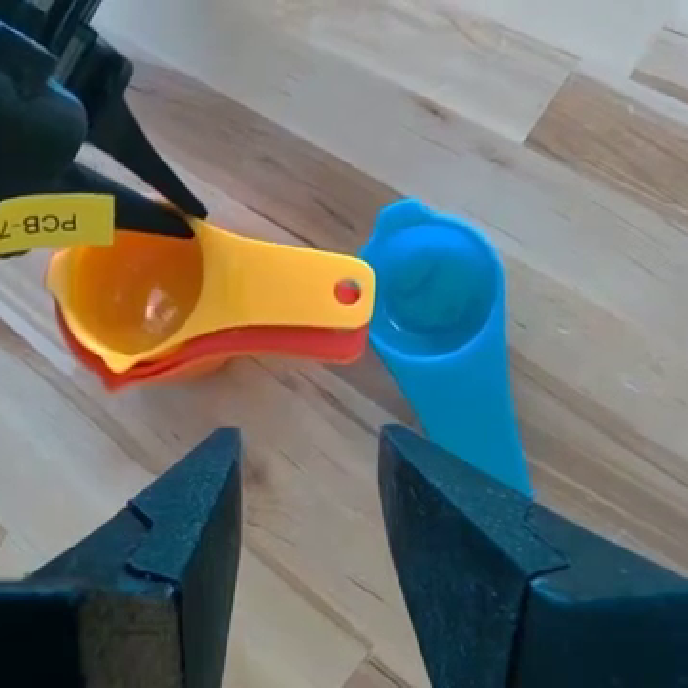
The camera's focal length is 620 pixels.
Q1. Would a 9 inches advance of the TCP along its approach vector fall short of the teal cup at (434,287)?
(A) Yes
(B) No
A1. B

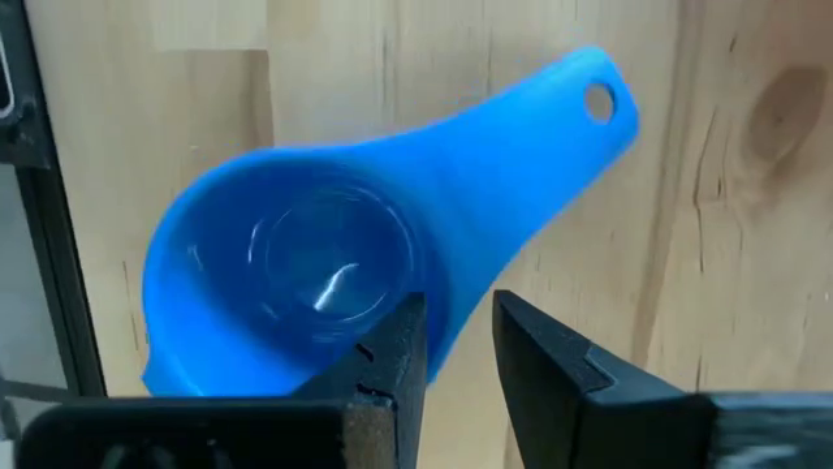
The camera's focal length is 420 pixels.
Q2. Would a 3.4 inches advance of the TCP along its approach vector fall short of the blue cup at (314,279)?
(A) No
(B) Yes
A2. A

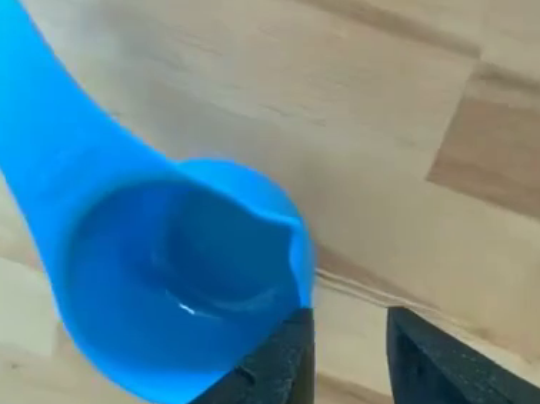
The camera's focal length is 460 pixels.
Q3. Would a 4 inches advance of the TCP along its approach vector fall short of the upright blue cup at (167,297)?
(A) Yes
(B) No
A3. B

